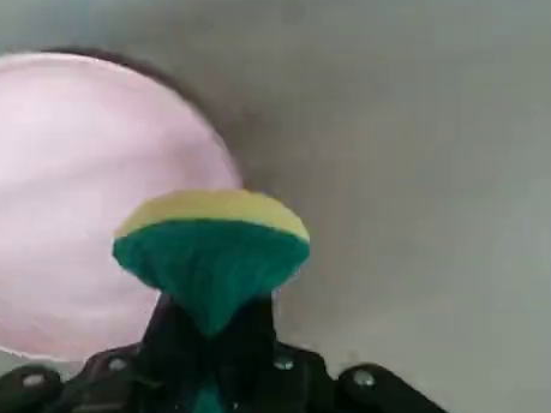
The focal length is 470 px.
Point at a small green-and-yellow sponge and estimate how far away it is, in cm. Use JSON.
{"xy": [211, 259], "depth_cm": 13.1}
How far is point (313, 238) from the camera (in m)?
0.318
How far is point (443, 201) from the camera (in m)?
0.319
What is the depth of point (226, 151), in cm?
27.9
